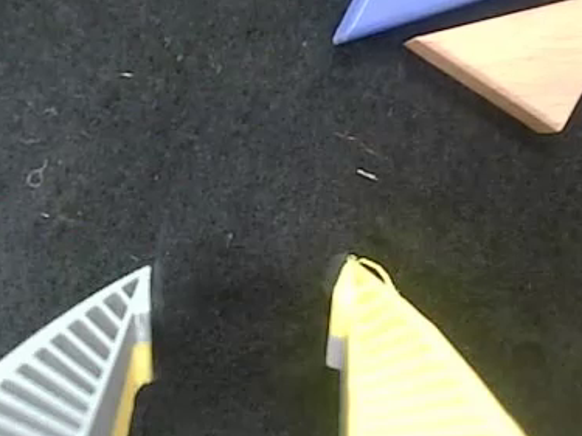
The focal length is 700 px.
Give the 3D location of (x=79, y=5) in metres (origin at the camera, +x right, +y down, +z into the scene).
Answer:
(-0.041, -0.041, 0.131)

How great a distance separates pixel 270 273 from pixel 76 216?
0.04 metres

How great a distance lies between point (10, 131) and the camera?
130 millimetres

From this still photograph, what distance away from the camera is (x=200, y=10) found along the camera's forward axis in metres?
0.14

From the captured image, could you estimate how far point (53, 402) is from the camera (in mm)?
93

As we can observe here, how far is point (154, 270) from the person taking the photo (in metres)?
0.14

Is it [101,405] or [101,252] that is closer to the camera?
[101,405]

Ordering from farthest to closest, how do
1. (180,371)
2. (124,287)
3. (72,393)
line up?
(180,371)
(124,287)
(72,393)

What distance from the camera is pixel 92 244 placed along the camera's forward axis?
0.14 meters

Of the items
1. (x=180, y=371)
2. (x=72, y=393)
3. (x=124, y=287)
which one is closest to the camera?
(x=72, y=393)

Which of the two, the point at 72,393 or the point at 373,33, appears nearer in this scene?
the point at 72,393

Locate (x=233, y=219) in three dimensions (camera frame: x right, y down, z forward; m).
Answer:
(-0.011, 0.000, 0.142)

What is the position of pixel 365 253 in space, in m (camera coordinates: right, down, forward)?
(0.015, 0.007, 0.149)

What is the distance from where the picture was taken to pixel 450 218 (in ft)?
0.50

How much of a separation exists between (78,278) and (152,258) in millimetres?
15

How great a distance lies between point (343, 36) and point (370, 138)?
0.85 inches

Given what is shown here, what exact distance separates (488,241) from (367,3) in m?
0.06

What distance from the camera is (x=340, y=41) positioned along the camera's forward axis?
14.0cm

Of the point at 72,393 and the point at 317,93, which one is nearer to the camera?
the point at 72,393

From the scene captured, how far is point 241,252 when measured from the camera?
143mm

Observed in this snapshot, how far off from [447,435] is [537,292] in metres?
0.08

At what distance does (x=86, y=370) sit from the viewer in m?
0.10
